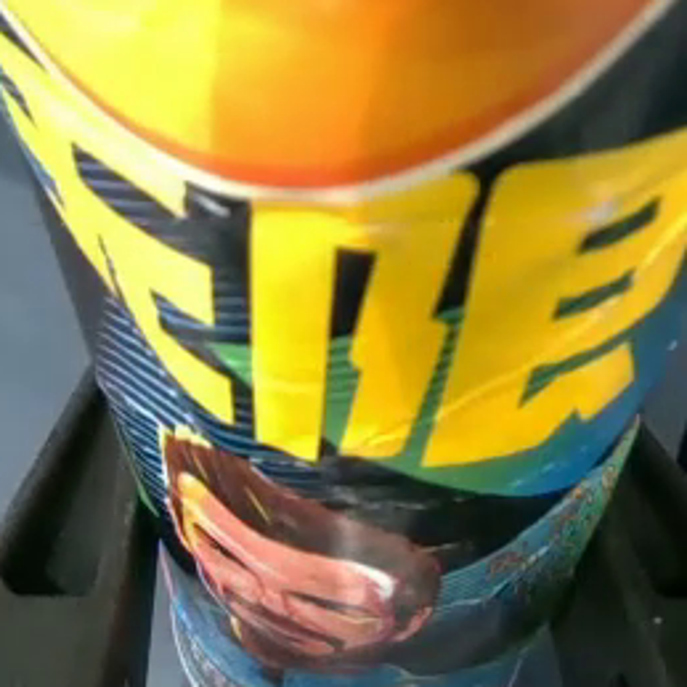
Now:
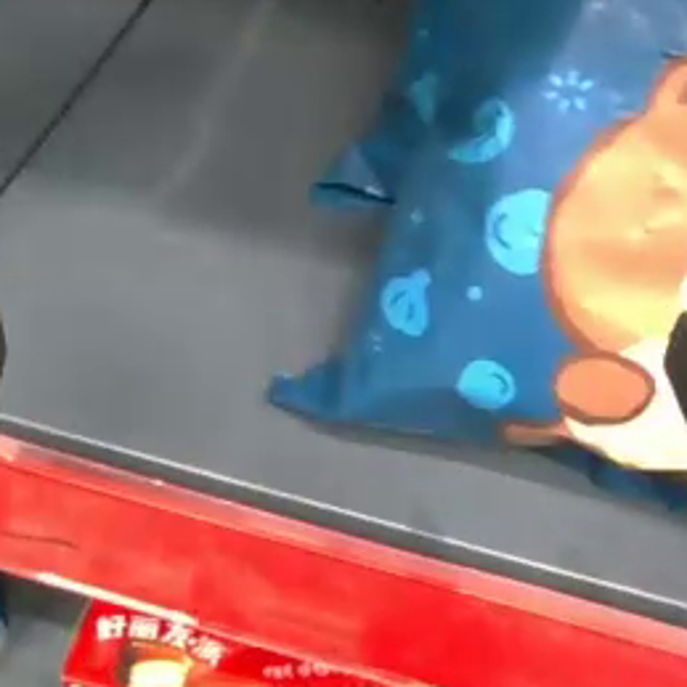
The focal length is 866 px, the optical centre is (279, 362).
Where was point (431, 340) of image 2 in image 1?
out of view
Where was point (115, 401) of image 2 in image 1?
out of view
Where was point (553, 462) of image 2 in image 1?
out of view
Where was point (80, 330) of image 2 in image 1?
out of view
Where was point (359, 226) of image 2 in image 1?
out of view
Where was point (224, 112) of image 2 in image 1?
out of view
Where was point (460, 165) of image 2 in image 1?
out of view
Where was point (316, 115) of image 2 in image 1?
out of view
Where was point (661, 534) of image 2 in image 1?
out of view
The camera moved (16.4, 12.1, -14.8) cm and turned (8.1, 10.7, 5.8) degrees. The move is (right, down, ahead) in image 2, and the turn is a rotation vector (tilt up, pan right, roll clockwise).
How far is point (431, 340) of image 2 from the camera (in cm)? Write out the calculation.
Match in image 1: out of view, so can't triangulate
Depth ≈ 22.5 cm
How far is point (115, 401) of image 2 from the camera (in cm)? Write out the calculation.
Match in image 1: out of view, so can't triangulate
Depth ≈ 27.4 cm
